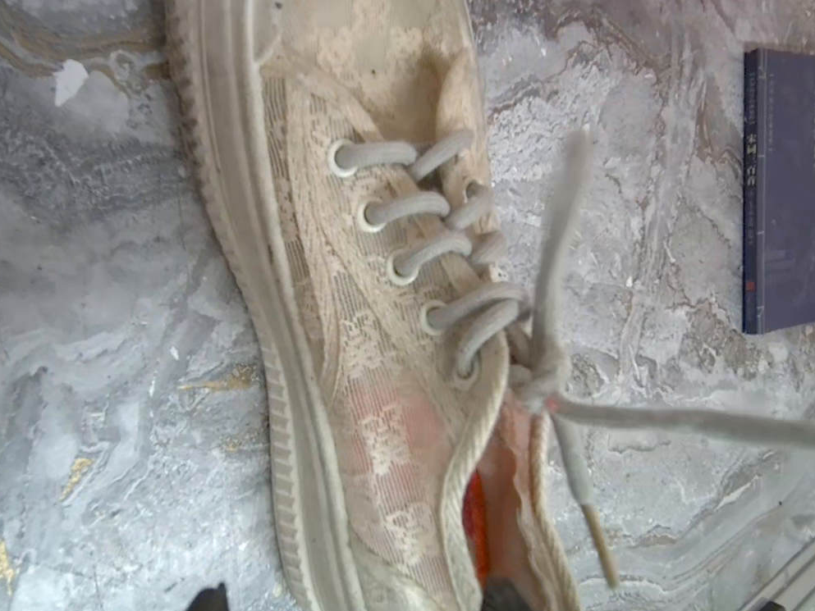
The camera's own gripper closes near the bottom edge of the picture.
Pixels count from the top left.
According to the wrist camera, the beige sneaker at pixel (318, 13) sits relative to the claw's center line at 84 mm up.
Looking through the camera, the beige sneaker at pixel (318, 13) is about 148 mm away.
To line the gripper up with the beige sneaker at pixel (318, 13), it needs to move 10 mm left.
